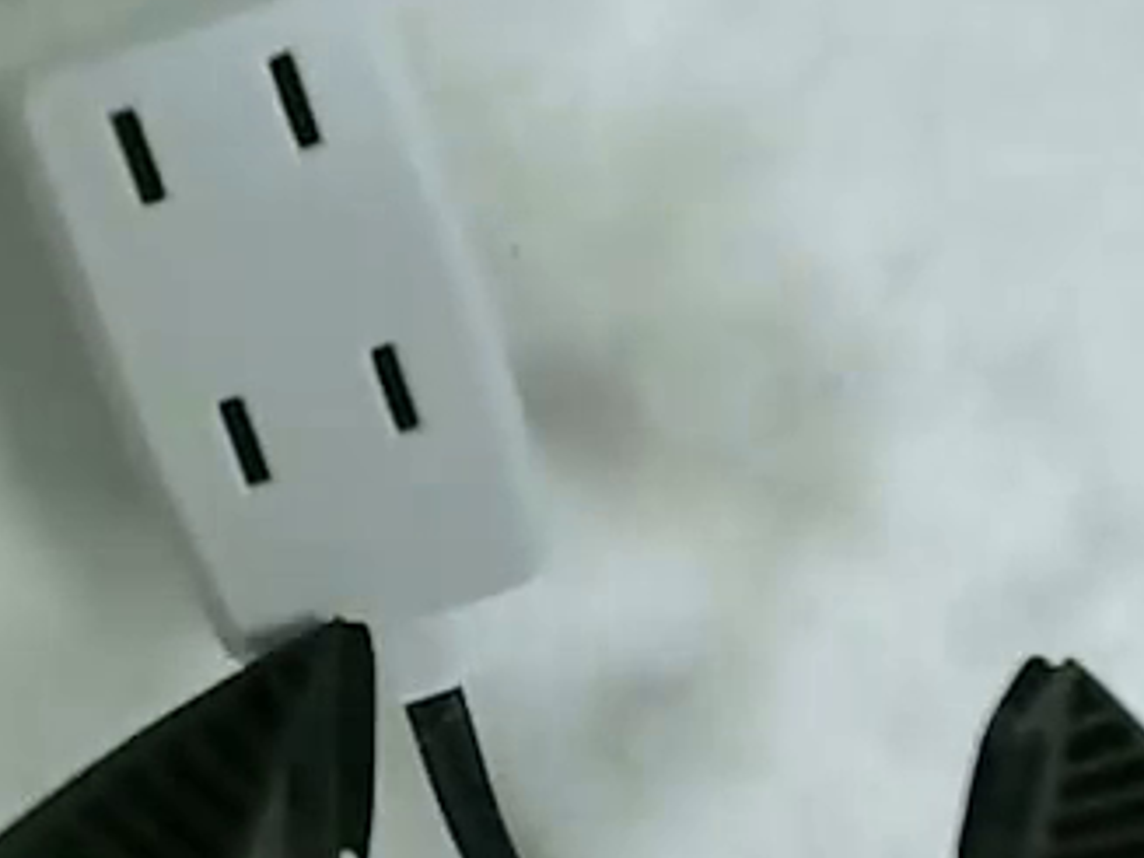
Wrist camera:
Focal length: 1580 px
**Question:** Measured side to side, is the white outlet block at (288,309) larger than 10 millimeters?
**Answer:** yes

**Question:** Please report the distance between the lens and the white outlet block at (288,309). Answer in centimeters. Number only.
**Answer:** 11.6

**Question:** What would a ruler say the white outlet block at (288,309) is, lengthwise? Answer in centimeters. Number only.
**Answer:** 4.5

